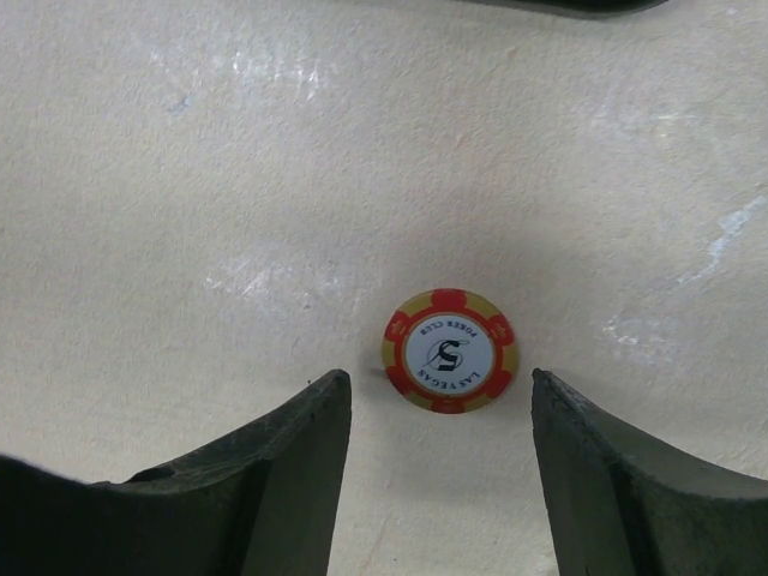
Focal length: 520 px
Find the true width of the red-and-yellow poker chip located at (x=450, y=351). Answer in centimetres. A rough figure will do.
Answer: around 4 cm
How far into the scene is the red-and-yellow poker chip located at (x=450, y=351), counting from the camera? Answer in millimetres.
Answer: around 149 mm
